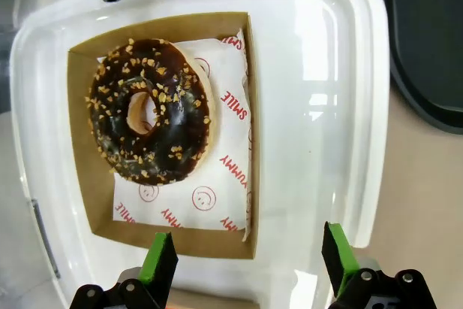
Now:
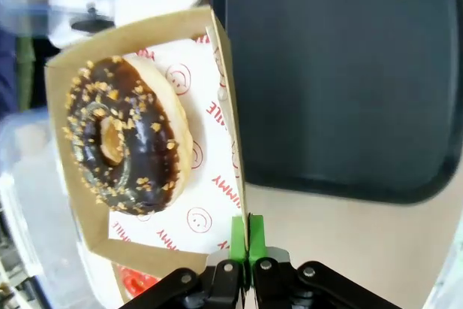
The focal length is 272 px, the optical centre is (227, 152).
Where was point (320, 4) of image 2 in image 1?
out of view
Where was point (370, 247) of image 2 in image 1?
out of view
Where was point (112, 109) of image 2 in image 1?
moved
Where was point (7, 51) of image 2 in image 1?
out of view
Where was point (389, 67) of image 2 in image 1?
out of view
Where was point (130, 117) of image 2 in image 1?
moved
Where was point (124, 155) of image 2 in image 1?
moved
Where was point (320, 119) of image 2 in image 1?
out of view
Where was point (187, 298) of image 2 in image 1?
on the gripper
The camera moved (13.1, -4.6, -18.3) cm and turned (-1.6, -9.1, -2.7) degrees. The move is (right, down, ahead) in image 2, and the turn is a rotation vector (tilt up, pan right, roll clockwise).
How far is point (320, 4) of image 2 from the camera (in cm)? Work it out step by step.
Same point in image 1: out of view, so can't triangulate
Estimated depth ~ 22.5 cm
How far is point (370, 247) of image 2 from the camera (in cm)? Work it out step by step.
Same point in image 1: out of view, so can't triangulate
Estimated depth ~ 26.5 cm
